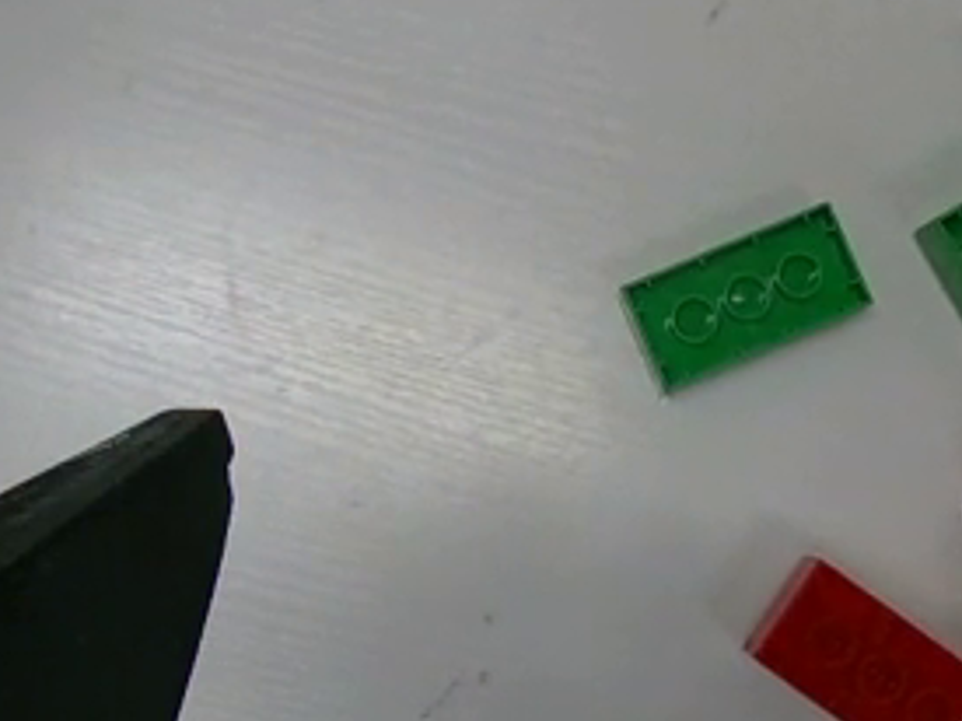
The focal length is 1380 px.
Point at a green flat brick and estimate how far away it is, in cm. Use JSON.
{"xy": [743, 295], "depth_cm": 38.2}
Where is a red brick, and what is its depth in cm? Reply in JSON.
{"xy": [872, 673], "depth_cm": 36.1}
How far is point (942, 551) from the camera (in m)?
0.385
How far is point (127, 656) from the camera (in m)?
0.122
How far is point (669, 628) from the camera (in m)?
0.375
